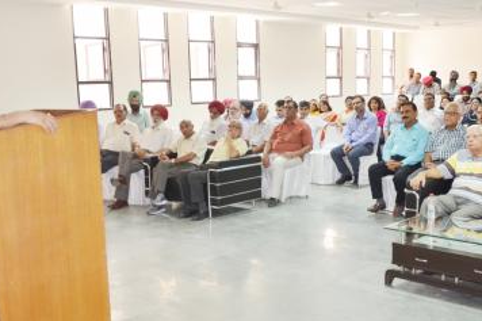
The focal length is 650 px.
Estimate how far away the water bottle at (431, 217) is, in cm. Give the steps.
Opposite edges: (432, 203), (430, 231)
True size ~ 20.0 cm
Size in the image = sqrt((432 - 430)**2 + (231 - 203)**2) = 28 px
Distance from the camera = focal length * true size / size in the image = 650 * 20.0 / 28 = 464.3 cm
